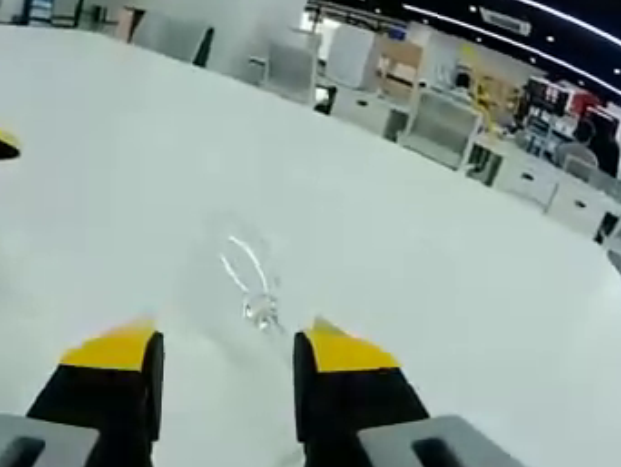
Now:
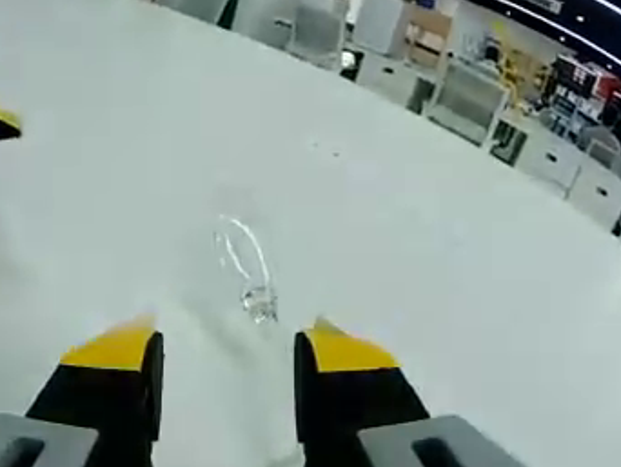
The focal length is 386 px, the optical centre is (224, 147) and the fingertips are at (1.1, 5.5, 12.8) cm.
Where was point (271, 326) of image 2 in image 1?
[273, 331]
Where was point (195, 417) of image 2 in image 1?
[197, 418]
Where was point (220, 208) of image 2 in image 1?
[213, 228]
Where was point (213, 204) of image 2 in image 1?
[206, 225]
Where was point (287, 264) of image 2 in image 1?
[286, 276]
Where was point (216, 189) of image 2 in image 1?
[208, 212]
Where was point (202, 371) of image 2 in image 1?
[205, 377]
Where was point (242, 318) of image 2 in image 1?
[244, 326]
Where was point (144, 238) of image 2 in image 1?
[140, 256]
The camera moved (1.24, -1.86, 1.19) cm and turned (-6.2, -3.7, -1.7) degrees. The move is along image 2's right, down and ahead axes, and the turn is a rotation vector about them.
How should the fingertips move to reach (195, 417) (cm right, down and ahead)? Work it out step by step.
Same point in image 1: (197, 418)
Lens distortion: noticeable, but triangulation still works here
Corrected for the turn = (197, 418) rotated by (6.2, 3.7, 1.7) degrees = (216, 359)
Disparity in y = 359 - 417 = -58 px
Pixels from centre = 359 - 147 = 212 px
Depth = (focal length · move down - pixels from centre · move ahead) / disparity = (386 · (-1.86) - 212 · 1.19) / (-58) = (-717.96 - 252.28) / (-58) = -970.24 / (-58) = 16.7 cm
Right of the camera ≈ -1.5 cm
Down from the camera ≈ 14.3 cm
From the fingertips = (right, down, depth) - fingertips = (-1.5, 14.3, 16.7) - (1.1, 5.5, 12.8) = (-2.6, 8.8, 3.9) cm
Between the fingers? no
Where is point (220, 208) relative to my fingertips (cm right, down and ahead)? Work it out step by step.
Same point in image 1: (213, 228)
Lens distortion: too large to triangulate
Depth by eye ≈ 34.7 cm
Right of the camera = (x - centre x) · depth / focal length = (220 - 224) · 34.7 / 386 = -0.4 cm
Down from the camera = (y - centre y) · depth / focal length = (208 - 147) · 34.7 / 386 = 5.5 cm
From the fingertips = (right, down, depth) - fingertips = (-0.4, 5.5, 34.7) - (1.1, 5.5, 12.8) = (-1.5, 0.0, 21.9) cm
Between the fingers? no
